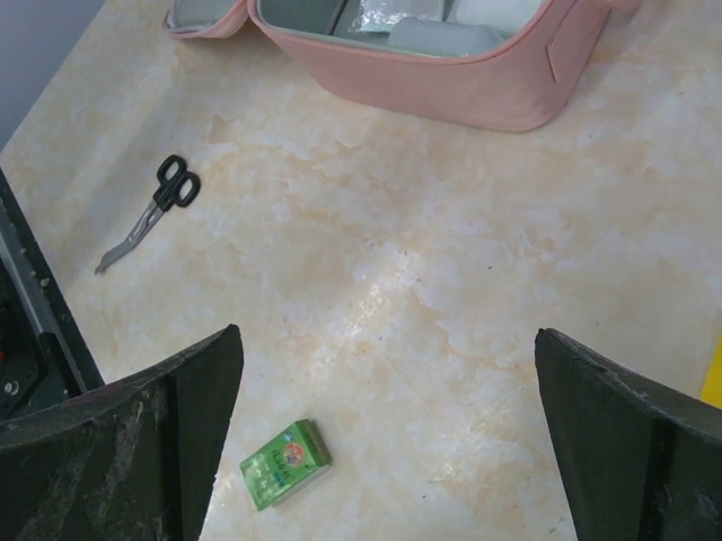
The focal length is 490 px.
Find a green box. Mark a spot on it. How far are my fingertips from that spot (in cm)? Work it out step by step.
Where the fingertips would meet: pixel (387, 341), depth ≈ 14.9 cm
Green box: pixel (292, 459), depth ≈ 32.1 cm
Forward = object depth - fingertip depth = 32.1 - 14.9 = 17.2 cm
Right of the fingertips ≈ -6.8 cm
Down from the fingertips ≈ 10.2 cm
Total distance = √(forward² + right² + down²) = √(17.2² + (-6.8)² + 10.2²) = 21.1 cm
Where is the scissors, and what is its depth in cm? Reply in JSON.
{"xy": [173, 175], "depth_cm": 47.0}
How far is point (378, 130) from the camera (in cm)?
37.5
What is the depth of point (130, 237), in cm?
47.2
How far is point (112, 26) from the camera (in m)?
0.584
